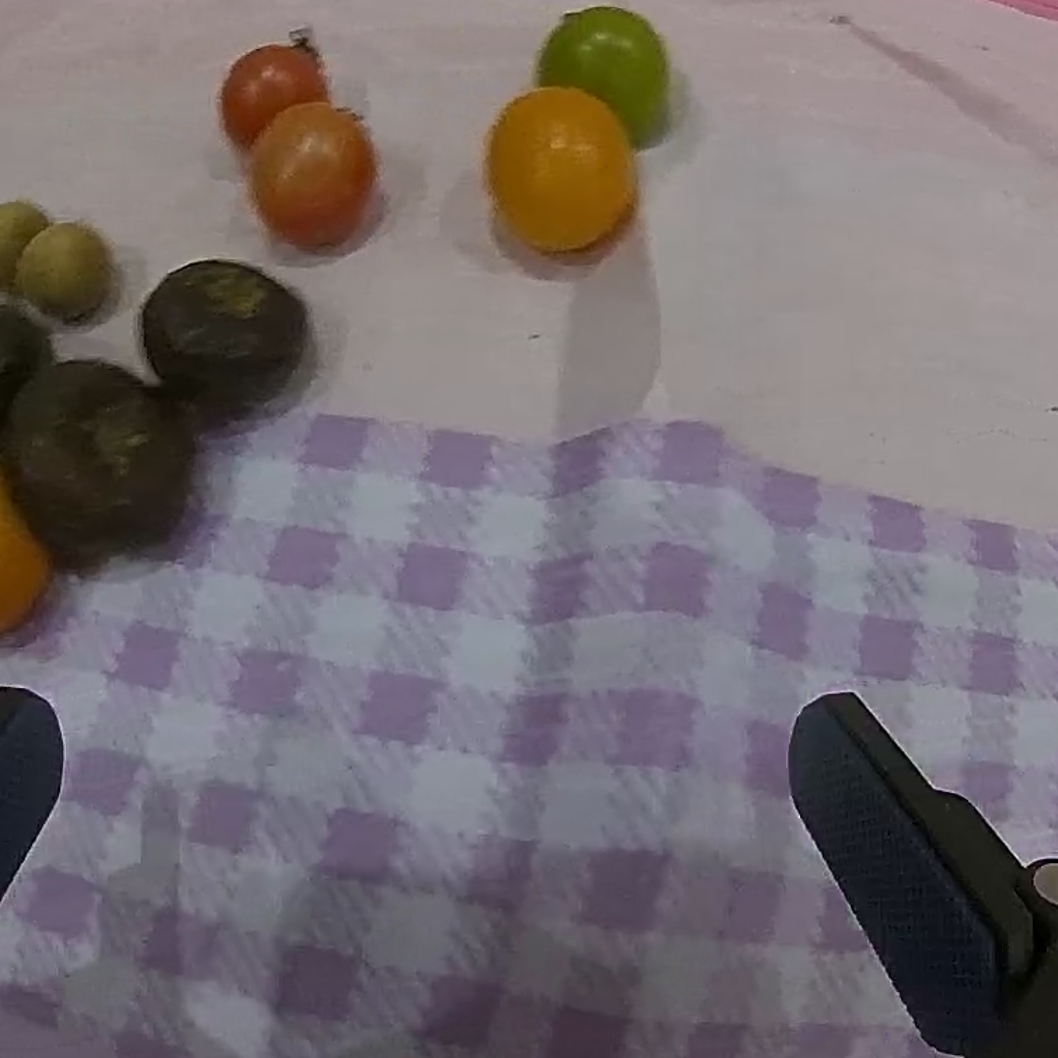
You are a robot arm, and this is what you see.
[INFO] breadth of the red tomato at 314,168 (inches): 1.2
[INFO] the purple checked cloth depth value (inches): 5.5
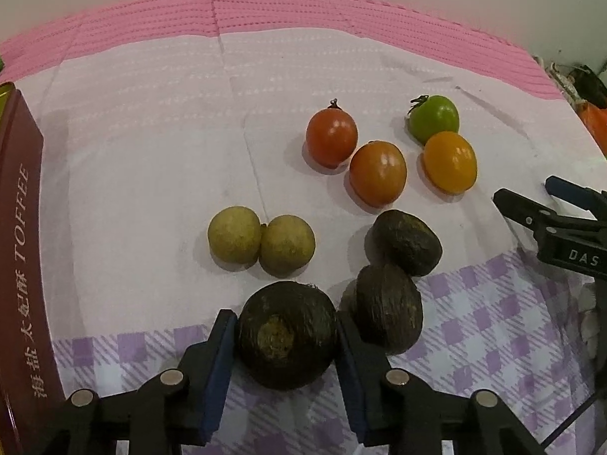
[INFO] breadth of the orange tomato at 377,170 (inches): 1.2
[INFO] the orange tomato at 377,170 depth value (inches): 5.8
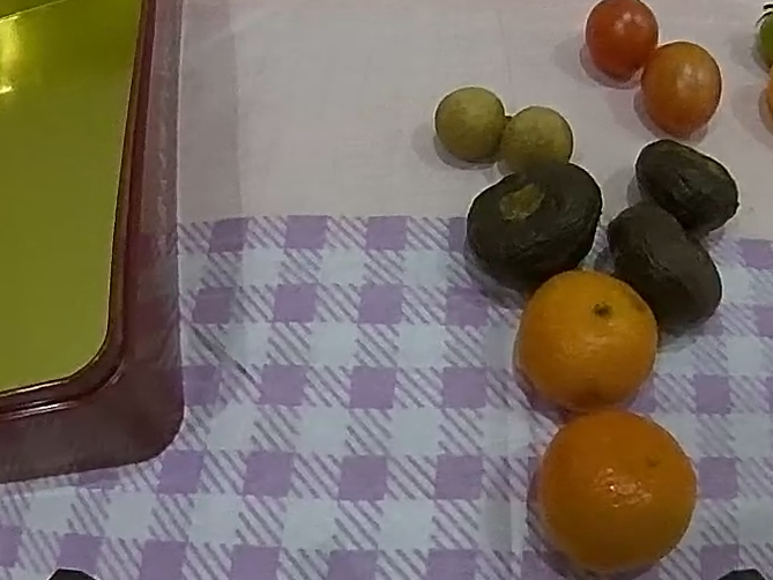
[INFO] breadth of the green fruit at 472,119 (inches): 0.9
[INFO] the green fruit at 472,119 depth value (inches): 8.7
